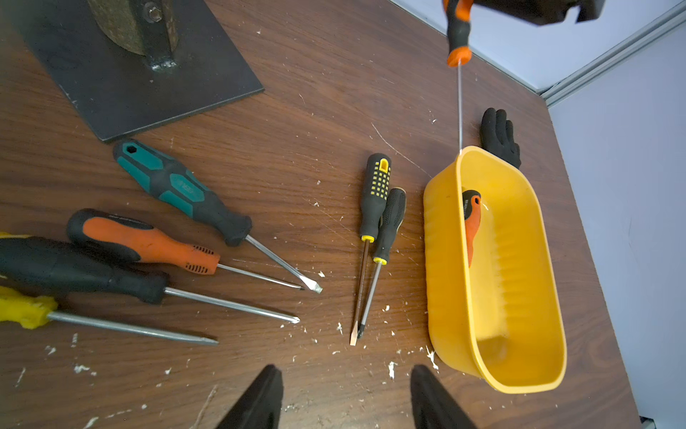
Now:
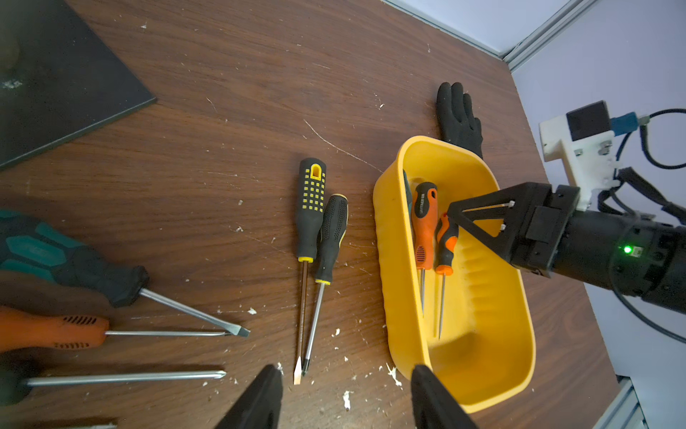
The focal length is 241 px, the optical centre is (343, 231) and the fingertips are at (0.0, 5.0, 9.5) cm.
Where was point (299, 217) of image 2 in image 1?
[366, 201]
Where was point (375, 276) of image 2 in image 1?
[421, 266]
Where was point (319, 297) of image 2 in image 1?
[376, 274]
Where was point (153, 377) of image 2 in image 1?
[248, 309]
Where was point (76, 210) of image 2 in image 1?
[201, 165]
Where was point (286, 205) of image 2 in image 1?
[353, 191]
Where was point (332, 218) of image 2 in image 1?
[393, 207]
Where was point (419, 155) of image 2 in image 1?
[471, 163]
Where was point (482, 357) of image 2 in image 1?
[512, 358]
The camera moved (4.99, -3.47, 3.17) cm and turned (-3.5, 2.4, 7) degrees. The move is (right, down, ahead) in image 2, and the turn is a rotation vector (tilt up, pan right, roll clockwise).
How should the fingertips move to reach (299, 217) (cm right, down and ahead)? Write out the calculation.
Same point in image 1: (366, 201)
Lens distortion: small
Without the rotation = (366, 201) rotated by (3.5, -2.4, -7) degrees = (351, 184)
Parallax in x = 351 - 299 = 52 px
Pixels from centre = 351 - 343 = 8 px
Depth = (focal length * move right - pixels from centre * move ahead) / parallax = (241 * 4.99 - 8 * 3.17) / 52 = (1202.59 - 25.36) / 52 = 1177.23 / 52 = 22.6 cm
Right of the camera = (x - centre x) * depth / focal length = (299 - 343) * 22.6 / 241 = -4.1 cm
Down from the camera = (y - centre y) * depth / focal length = (217 - 231) * 22.6 / 241 = -1.3 cm
From the fingertips = (right, down, depth) - fingertips = (-4.1, -1.3, 22.6) - (0.0, 5.0, 9.5) = (-4.1, -6.3, 13.1) cm
Between the fingers? no
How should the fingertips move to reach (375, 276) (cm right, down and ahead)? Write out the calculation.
Same point in image 1: (421, 266)
Lens distortion: small
Without the rotation = (421, 266) rotated by (3.5, -2.4, -7) degrees = (412, 242)
Parallax in x = 412 - 375 = 37 px
Pixels from centre = 412 - 343 = 69 px
Depth = (focal length * move right - pixels from centre * move ahead) / parallax = (241 * 4.99 - 69 * 3.17) / 37 = (1202.59 - 218.73) / 37 = 983.86 / 37 = 26.6 cm
Right of the camera ≈ 3.5 cm
Down from the camera ≈ 4.6 cm
From the fingertips = (right, down, depth) - fingertips = (3.5, 4.6, 26.6) - (0.0, 5.0, 9.5) = (3.5, -0.4, 17.1) cm
Between the fingers? no
